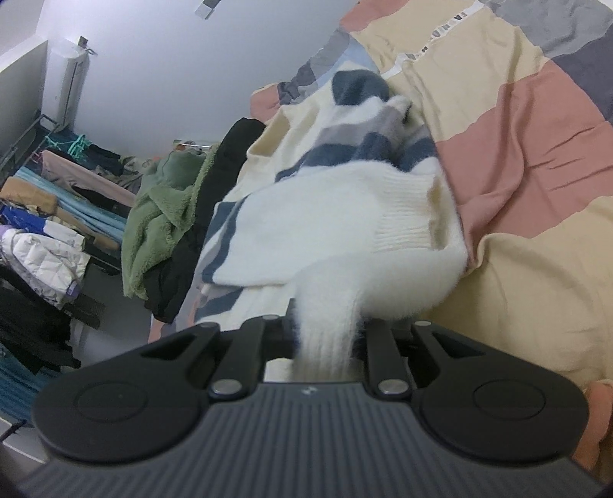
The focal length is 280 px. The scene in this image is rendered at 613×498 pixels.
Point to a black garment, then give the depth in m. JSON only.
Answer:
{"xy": [202, 215], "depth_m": 0.774}

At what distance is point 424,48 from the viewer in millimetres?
347

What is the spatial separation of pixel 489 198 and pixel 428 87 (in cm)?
20.6

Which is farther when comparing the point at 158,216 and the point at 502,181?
the point at 158,216

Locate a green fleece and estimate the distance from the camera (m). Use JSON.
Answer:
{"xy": [160, 215], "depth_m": 0.827}

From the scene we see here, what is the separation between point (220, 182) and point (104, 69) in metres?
1.951

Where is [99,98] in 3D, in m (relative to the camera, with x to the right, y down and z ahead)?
(-1.797, -1.181, 1.687)

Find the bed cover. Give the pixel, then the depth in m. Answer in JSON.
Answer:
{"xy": [536, 154], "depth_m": 0.178}

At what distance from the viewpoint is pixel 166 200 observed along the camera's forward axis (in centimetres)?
81.5

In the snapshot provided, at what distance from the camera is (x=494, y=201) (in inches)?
7.44

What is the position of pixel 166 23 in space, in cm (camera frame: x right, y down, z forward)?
(-98.7, -146.9, 133.3)

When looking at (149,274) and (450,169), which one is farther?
(149,274)

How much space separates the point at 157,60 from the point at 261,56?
79.6 centimetres

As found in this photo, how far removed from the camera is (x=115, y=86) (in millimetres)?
1638

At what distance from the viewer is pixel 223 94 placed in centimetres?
185.0

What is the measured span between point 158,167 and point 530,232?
108.5 cm

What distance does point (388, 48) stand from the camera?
16.88 inches

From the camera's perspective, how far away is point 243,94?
1864 millimetres

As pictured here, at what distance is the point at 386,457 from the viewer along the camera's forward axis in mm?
36

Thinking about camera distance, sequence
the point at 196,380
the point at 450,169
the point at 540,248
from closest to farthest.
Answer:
the point at 196,380 → the point at 540,248 → the point at 450,169
